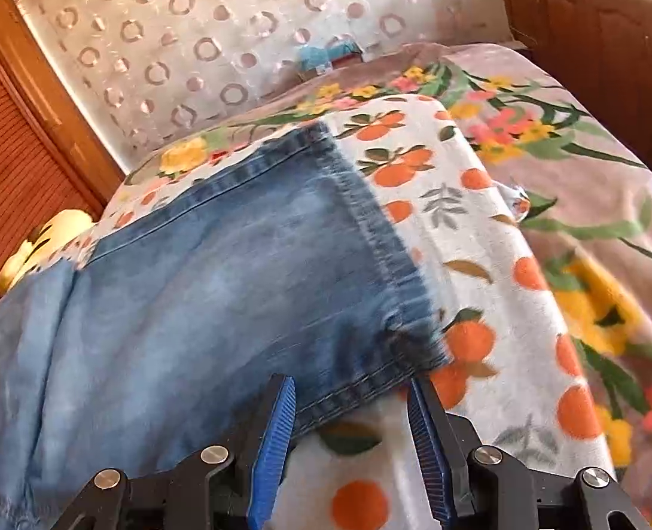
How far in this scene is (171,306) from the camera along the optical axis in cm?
19.3

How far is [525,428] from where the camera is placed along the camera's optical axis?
105 mm

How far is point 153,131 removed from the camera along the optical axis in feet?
6.329

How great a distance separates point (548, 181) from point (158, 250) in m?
0.567

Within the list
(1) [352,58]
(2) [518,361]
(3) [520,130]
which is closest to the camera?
(2) [518,361]

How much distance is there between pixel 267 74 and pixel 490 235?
1912mm

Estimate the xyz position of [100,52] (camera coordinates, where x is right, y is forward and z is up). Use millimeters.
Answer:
(-1252, 1530, 1183)

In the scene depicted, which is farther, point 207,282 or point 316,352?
point 207,282

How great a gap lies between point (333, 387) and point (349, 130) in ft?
0.721

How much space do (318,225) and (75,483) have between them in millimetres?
195

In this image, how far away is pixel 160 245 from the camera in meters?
0.247

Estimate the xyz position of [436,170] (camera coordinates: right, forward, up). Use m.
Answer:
(0.067, 0.217, 0.059)

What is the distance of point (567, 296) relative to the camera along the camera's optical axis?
1.258 feet

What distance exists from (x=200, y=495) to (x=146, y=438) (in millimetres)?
104

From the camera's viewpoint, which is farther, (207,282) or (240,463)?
(207,282)

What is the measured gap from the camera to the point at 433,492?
0.239 ft

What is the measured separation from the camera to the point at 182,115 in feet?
6.168

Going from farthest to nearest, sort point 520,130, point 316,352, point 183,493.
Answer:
point 520,130, point 316,352, point 183,493

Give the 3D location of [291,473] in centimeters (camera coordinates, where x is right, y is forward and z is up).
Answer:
(-1.4, 12.7, -7.9)

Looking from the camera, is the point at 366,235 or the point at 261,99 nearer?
the point at 366,235

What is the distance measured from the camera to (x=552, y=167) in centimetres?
54.2

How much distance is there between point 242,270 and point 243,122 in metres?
1.130

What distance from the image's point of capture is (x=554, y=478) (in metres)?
0.064
